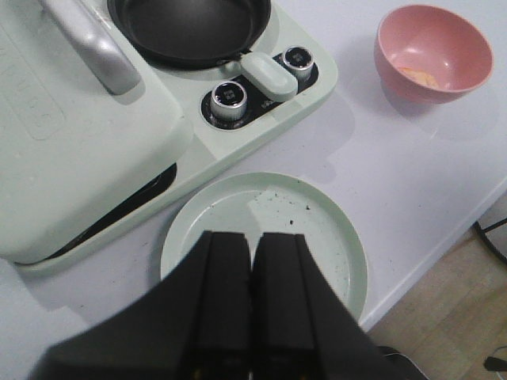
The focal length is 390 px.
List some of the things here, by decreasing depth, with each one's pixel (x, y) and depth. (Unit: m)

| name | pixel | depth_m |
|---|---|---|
| pink bowl | [423, 54] | 0.493 |
| black frying pan | [184, 34] | 0.411 |
| light green plate | [253, 204] | 0.387 |
| toy kitchen stove | [99, 134] | 0.271 |

